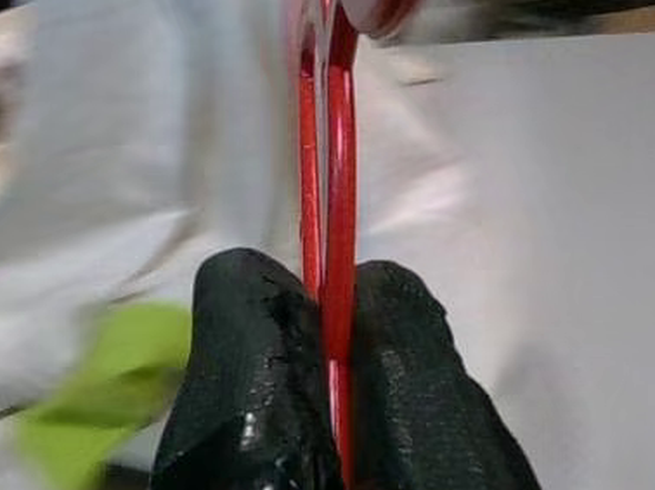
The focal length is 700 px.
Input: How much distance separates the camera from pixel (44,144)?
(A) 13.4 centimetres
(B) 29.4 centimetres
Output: (B)
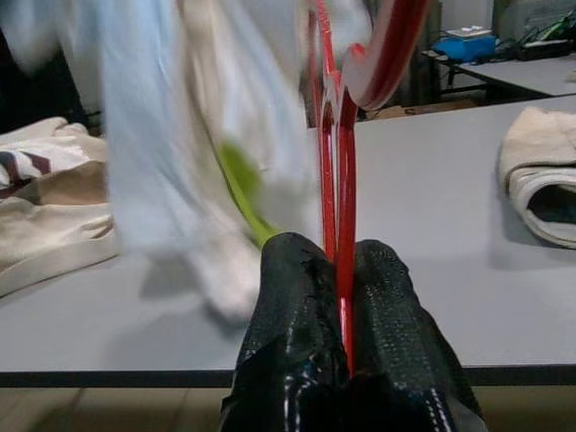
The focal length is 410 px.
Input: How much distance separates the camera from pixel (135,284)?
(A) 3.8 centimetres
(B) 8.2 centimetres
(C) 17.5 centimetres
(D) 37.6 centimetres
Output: (D)
